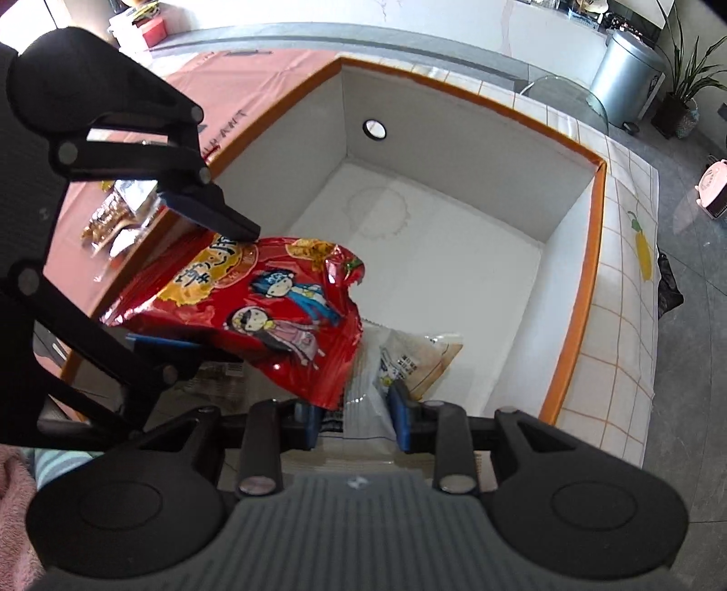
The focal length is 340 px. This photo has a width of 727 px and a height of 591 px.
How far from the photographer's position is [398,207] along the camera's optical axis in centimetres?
29.6

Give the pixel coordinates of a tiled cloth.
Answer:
[618, 318]

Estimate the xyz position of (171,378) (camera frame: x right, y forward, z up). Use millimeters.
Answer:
(-74, 118, -29)

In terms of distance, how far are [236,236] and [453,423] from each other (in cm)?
13.0

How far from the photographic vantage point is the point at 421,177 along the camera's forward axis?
0.967ft

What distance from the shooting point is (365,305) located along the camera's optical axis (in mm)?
264

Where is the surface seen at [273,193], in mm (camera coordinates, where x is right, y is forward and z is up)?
(-65, 245, 85)

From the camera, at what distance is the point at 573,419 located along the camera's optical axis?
21.9cm

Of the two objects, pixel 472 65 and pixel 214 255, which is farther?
pixel 472 65

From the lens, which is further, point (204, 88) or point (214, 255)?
point (204, 88)

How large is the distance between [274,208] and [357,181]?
94 millimetres

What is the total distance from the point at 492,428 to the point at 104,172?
14.6 centimetres

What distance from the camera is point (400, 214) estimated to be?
11.54 inches

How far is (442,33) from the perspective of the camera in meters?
1.173

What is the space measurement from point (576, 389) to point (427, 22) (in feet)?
5.451

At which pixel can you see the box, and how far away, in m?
(586, 254), 0.161 m

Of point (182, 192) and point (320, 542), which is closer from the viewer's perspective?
point (320, 542)

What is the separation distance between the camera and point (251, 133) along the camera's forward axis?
7.38 inches

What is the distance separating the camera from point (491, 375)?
0.785 feet
